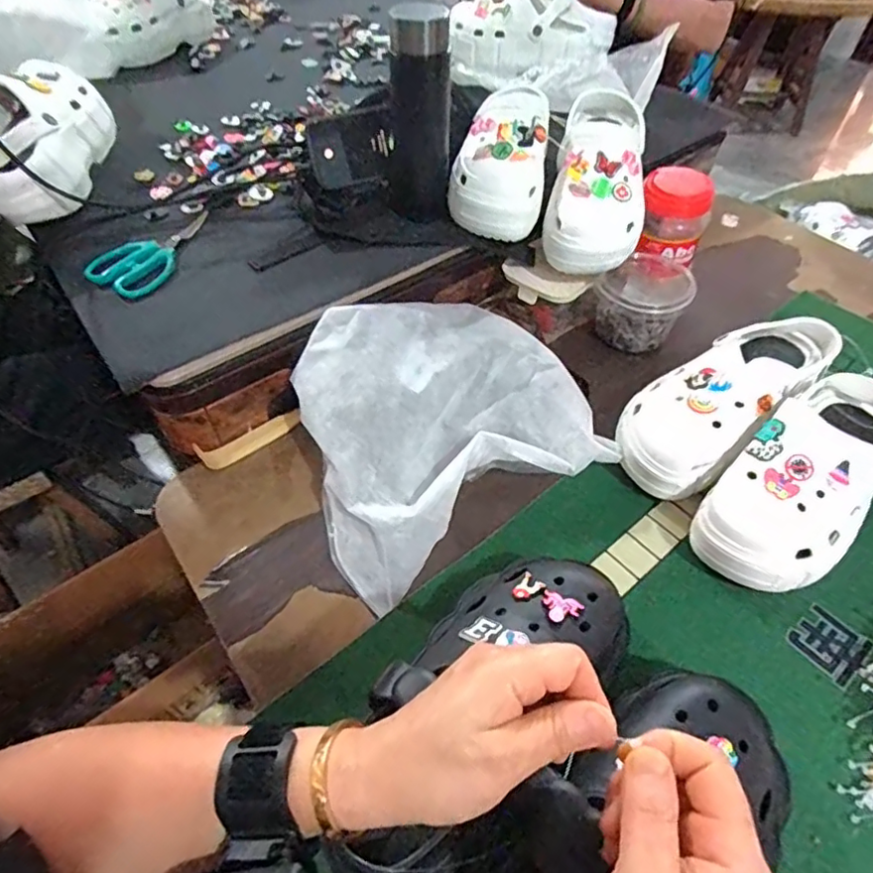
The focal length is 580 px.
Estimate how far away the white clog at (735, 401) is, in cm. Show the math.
Endpoints: (642, 490), (817, 318)
Real span: about 25.1 cm
Apparent span = sqrt((817 - 642)^2 + (490 - 318)^2) = 245 px
Distance = focal length * real span / apparent span = 580 * 25.1 / 245 = 59.4 cm
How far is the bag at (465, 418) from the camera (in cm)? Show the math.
Endpoints: (333, 565), (586, 396)
Real span: about 31.0 cm
Apparent span = sqrt((586 - 333)^2 + (565 - 396)^2) = 304 px
Distance = focal length * real span / apparent span = 580 * 31.0 / 304 = 59.1 cm
